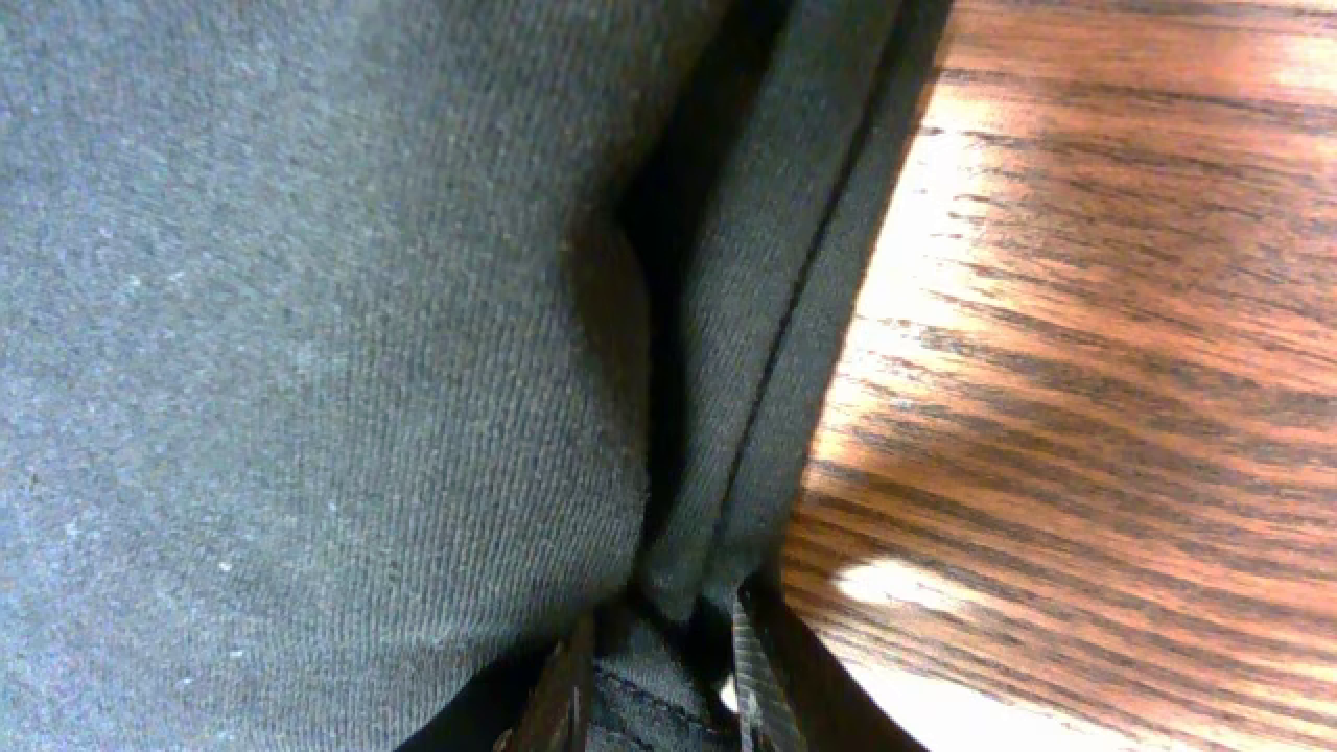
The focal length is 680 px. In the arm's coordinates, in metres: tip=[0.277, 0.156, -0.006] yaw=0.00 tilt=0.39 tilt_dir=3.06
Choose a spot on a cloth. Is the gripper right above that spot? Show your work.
Cloth: at (433, 247)
Going straight down, the gripper lands at: (661, 621)
Offset right in the image ≈ -0.027 m
Offset up in the image ≈ 0.051 m
Image right, in the arm's axes = (cos(yaw), sin(yaw)) = (cos(0.00), sin(0.00)) = (1.000, 0.000)
Image up, in the arm's axes = (-sin(yaw), cos(yaw)) = (0.000, 1.000)
Move = offset right × image right + offset up × image up = -0.027 × (1.000, 0.000) + 0.051 × (0.000, 1.000) = (-0.027, 0.051) m
Goal = tip + move = (0.277, 0.156) + (-0.027, 0.051) = (0.250, 0.207) m
Distance to move = √((-0.027)² + 0.051²) = 0.058 m
Lined up (within 0.02 m)? 0.058 ≥ 0.02, so no
